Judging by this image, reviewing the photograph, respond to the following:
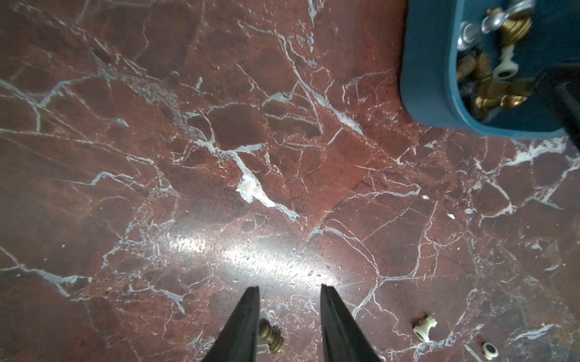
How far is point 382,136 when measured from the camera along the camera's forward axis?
0.697ft

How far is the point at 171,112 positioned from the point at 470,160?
32.8 cm

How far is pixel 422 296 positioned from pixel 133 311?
0.32 metres

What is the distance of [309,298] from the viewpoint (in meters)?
0.22

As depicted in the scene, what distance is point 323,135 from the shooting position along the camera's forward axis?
0.20 metres

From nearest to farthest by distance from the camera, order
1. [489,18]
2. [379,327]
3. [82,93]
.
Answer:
[82,93] → [489,18] → [379,327]

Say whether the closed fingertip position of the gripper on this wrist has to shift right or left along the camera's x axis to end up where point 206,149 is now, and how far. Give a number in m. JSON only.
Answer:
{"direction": "left", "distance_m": 0.072}

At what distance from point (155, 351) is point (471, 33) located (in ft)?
1.38

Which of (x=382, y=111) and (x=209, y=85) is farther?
(x=382, y=111)

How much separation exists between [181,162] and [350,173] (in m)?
0.16

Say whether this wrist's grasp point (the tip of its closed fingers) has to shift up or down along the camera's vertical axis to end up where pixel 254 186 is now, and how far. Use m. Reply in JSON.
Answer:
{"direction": "up", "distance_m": 0.045}

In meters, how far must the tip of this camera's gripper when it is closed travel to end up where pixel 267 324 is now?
0.15

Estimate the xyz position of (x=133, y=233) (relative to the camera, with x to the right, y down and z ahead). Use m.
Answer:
(-0.131, 0.042, 0.171)

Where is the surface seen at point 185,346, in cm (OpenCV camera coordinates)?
(-10.2, 15.2, 19.7)

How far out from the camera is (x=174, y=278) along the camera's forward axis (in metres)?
0.18

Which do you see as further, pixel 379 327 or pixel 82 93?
pixel 379 327

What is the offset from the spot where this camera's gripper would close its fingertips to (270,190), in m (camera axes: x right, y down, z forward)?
(-0.018, -0.042, 0.098)

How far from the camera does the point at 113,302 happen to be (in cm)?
17.5

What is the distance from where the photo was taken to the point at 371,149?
212mm

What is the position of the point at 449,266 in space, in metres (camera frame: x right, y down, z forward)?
(0.209, 0.106, 0.265)

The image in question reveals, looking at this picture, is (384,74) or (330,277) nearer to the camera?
(384,74)

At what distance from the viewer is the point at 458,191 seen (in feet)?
0.82

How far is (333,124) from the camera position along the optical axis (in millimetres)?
198

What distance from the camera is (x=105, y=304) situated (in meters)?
0.17

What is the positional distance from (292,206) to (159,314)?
15.3 cm

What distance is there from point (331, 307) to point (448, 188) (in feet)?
0.80

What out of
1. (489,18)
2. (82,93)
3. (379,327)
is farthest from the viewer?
(379,327)
